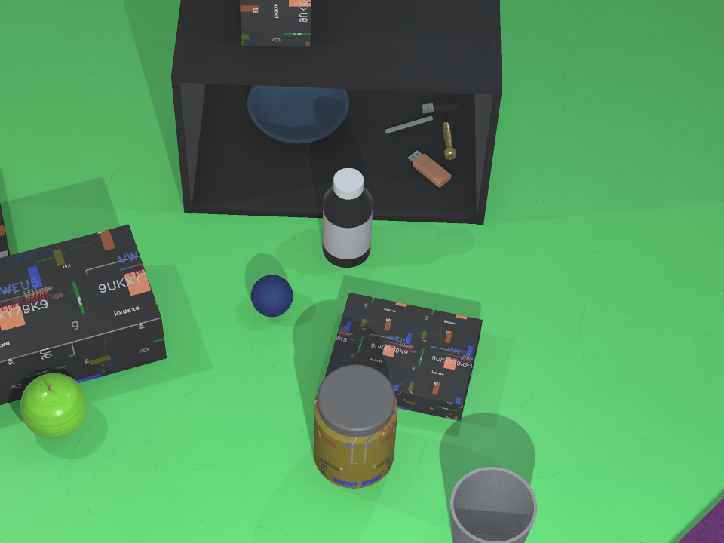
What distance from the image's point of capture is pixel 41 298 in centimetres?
164.9

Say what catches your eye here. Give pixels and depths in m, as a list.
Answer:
- bolt [448,142]: 1.850 m
- plug [430,168]: 1.830 m

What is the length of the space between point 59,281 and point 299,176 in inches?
12.03

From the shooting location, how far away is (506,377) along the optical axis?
5.566 feet

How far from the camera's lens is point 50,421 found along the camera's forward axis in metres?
1.60

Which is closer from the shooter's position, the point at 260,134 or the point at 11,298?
the point at 11,298

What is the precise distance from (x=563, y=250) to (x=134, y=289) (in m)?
0.46

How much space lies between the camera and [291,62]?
1648mm

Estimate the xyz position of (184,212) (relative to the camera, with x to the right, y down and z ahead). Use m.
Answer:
(-0.189, -0.063, 1.805)

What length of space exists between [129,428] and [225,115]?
0.40 m

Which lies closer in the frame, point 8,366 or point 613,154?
point 8,366

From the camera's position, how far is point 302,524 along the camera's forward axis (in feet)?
5.24

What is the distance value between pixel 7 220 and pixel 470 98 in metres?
0.53

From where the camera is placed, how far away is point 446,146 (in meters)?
1.85

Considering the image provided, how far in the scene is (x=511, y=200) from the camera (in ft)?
6.00

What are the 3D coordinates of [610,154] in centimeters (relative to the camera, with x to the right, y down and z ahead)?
(27.4, -12.8, 186.9)

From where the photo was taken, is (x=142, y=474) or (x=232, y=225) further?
(x=232, y=225)

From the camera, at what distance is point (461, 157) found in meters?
1.85
